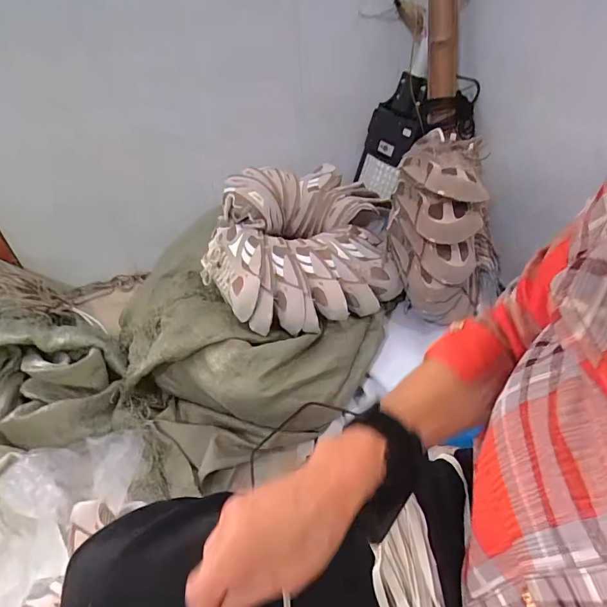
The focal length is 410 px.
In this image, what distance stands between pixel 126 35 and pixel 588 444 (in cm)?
65.7

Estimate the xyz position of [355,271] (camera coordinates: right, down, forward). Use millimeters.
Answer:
(112, -69, 884)

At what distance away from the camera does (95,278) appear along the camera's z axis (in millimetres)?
1321

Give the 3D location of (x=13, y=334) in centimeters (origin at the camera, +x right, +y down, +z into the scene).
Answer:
(-65.4, 6.9, 93.2)

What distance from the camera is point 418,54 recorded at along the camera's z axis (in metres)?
1.187

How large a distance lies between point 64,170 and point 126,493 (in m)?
0.759

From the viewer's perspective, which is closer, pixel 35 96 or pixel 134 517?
pixel 134 517

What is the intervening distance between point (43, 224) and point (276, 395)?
86.6cm

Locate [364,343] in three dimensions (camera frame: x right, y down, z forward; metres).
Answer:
(0.125, 0.083, 0.855)

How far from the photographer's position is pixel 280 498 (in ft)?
0.845

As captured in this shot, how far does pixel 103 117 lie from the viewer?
2.737 feet

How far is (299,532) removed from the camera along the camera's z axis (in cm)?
24.7

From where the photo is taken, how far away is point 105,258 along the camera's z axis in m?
1.286

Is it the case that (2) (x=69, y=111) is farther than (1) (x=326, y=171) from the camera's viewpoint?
No

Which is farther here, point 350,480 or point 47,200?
point 47,200

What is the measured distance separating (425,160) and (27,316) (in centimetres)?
99.1

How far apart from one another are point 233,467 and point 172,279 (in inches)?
18.76

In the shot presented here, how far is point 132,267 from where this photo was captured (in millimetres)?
1362

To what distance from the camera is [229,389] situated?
72.6cm

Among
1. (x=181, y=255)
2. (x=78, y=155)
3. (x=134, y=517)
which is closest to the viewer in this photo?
(x=134, y=517)

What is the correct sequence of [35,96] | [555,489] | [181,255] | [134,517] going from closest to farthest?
[555,489], [134,517], [35,96], [181,255]

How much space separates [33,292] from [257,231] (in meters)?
0.641

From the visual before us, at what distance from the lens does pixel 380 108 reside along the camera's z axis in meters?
1.289
